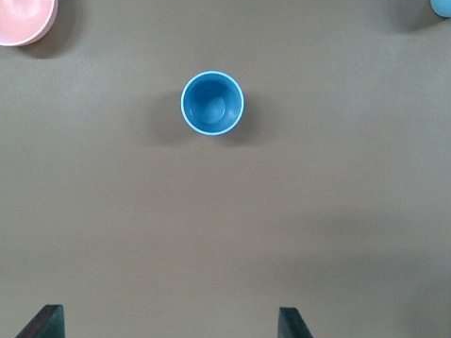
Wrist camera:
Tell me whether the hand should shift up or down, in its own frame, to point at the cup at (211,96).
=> Up.
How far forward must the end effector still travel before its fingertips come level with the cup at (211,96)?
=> 15.9 in.
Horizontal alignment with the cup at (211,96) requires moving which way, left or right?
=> Right.
